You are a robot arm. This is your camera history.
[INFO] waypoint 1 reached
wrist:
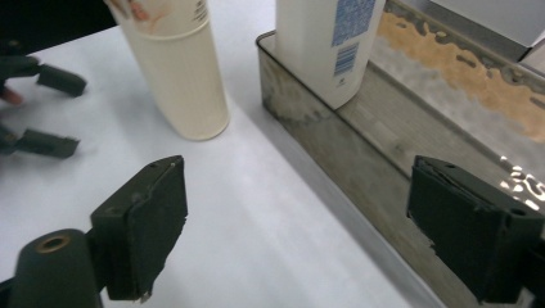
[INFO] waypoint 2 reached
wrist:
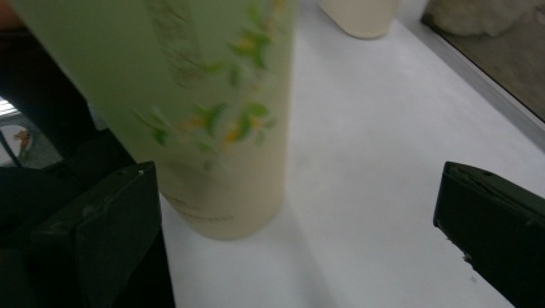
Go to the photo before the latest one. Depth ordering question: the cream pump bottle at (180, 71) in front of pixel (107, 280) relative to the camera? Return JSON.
{"result": false}

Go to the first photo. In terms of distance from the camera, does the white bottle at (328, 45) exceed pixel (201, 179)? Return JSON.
{"result": false}

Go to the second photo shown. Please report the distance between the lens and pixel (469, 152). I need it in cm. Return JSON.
{"result_cm": 21.7}

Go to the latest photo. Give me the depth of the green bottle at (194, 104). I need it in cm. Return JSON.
{"result_cm": 9.2}

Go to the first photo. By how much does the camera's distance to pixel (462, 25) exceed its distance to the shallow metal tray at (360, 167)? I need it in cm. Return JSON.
{"result_cm": 123.9}

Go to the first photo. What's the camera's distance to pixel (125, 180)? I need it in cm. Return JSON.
{"result_cm": 25.1}

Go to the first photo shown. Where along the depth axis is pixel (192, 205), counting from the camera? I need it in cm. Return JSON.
{"result_cm": 23.6}

